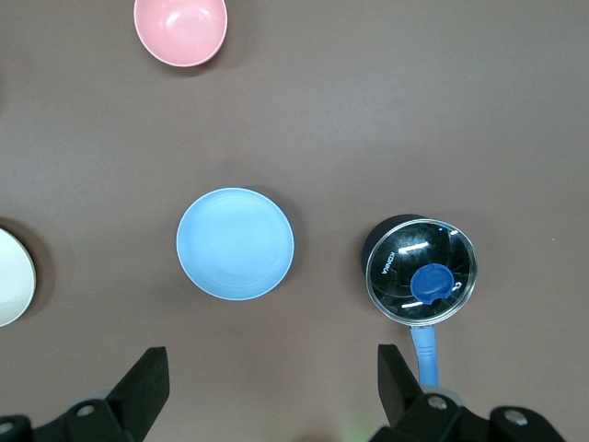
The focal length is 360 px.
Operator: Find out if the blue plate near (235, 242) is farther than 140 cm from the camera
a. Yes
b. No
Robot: b
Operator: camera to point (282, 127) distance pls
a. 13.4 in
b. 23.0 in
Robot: b
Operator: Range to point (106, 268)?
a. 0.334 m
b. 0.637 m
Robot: b
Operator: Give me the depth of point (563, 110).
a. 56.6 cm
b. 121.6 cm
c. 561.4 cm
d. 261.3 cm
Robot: a
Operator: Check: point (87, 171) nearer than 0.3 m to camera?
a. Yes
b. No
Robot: b
